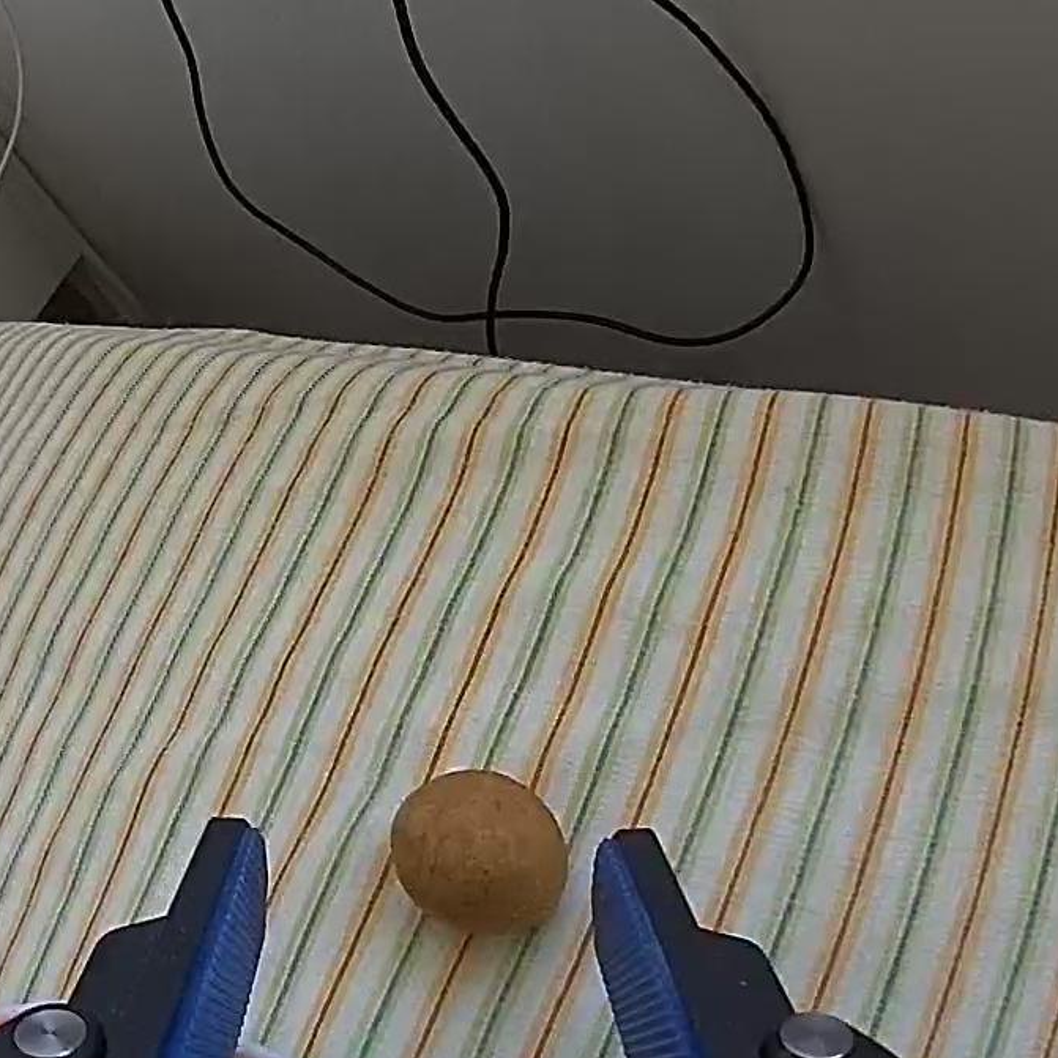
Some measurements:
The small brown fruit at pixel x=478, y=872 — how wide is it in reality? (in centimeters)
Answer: Just about 2.8cm.
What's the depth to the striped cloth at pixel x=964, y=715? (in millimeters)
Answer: It's roughly 139mm from the lens.
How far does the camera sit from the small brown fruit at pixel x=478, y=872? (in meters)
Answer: It's about 0.143m away.
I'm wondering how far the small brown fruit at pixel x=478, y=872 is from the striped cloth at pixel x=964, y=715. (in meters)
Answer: 0.083m or so.
